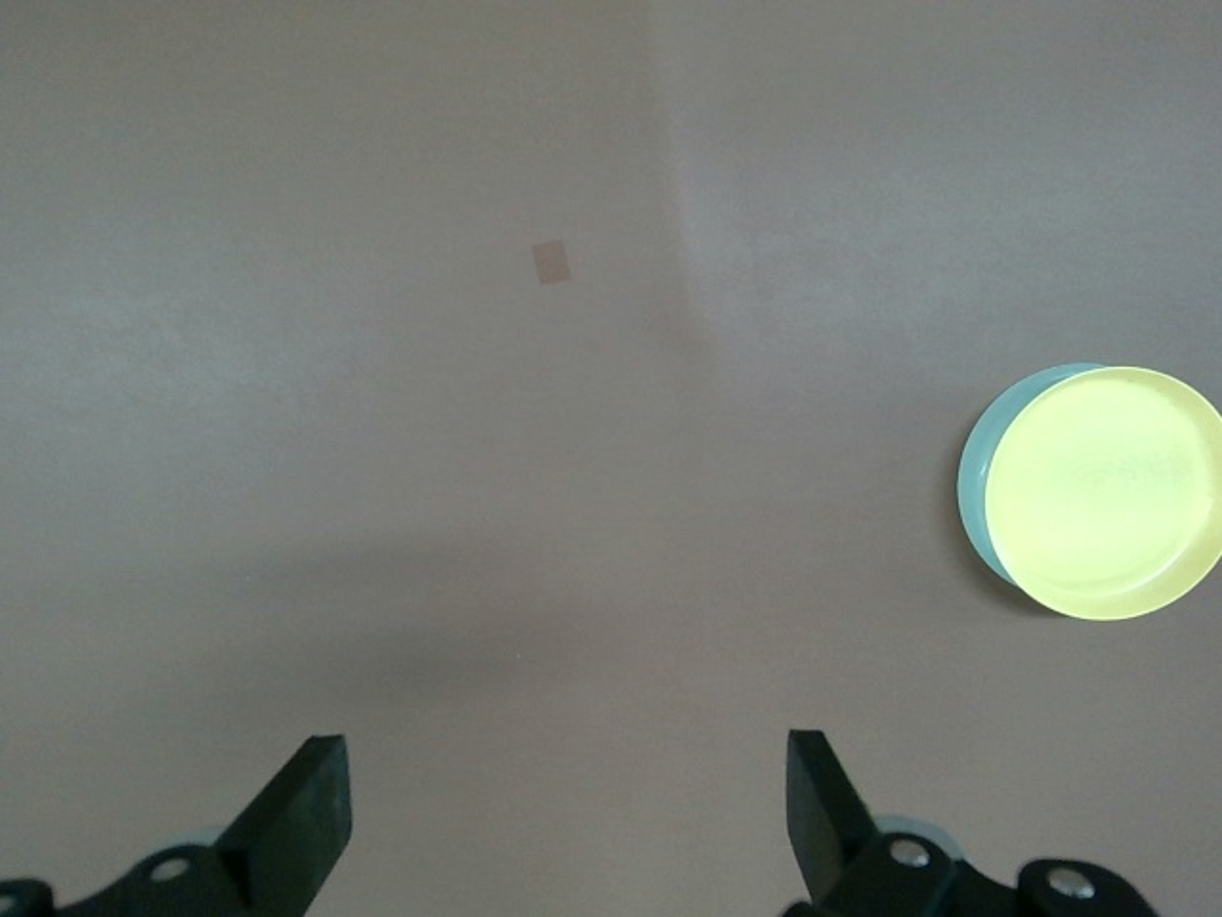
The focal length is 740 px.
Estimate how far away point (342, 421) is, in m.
0.562
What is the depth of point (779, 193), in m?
0.539
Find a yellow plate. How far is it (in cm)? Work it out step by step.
Position in the image: (1104, 476)
Edges: (1103, 367), (1103, 619)
Span in the image = 619 - 367 = 252 px
Actual span ≈ 18.6 cm
Depth = focal length · actual span / span in the image = 740 · 18.6 / 252 = 54.6 cm
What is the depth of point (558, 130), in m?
0.537
